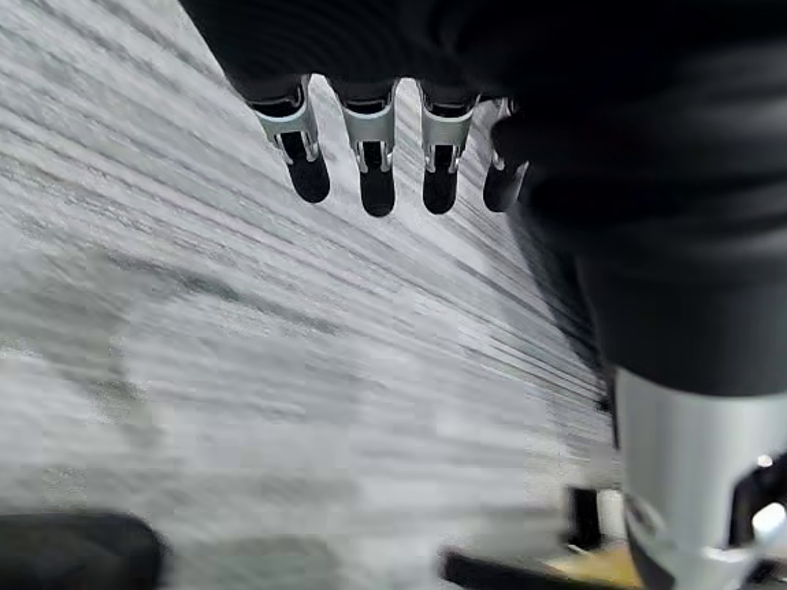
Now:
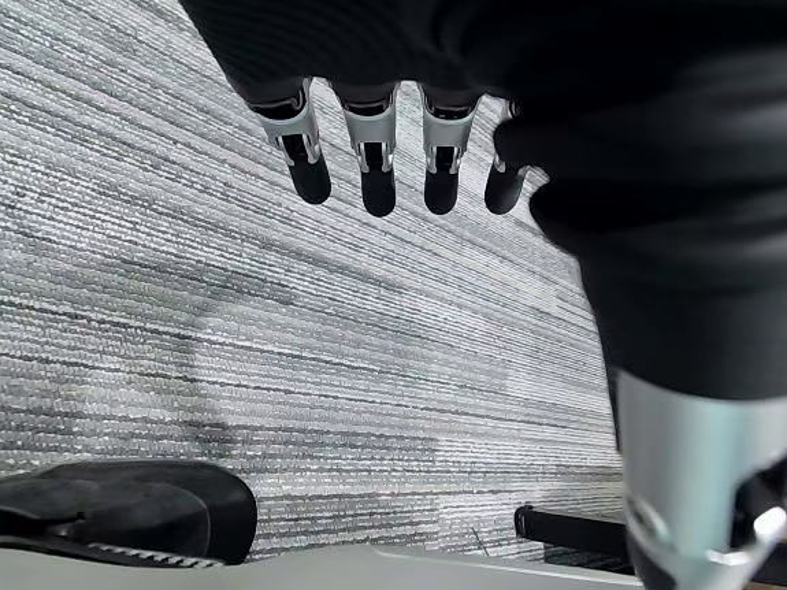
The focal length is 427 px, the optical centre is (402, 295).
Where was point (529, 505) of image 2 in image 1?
[448, 545]
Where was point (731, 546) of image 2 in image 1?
on the gripper
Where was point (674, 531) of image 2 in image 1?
on the gripper
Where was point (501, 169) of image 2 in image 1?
on the gripper
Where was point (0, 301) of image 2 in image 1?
out of view
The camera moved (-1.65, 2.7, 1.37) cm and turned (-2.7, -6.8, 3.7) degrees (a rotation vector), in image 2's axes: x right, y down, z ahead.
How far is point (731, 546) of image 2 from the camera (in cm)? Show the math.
In image 1: it moves with the camera, so can't triangulate
Depth by eye: about 7.0 cm
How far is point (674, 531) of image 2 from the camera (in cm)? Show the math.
In image 1: it moves with the camera, so can't triangulate
Depth by eye: about 7.2 cm
